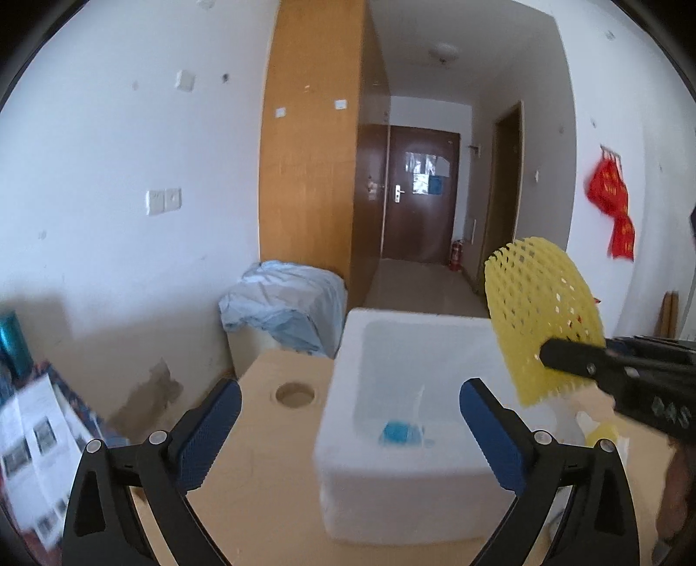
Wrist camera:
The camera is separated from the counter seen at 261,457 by 266 mm.
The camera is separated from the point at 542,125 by 1189 mm.
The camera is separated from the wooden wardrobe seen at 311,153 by 1316 mm.
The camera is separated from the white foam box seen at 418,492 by 116 mm.
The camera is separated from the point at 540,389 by 130 mm.
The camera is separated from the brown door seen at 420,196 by 3535 mm.
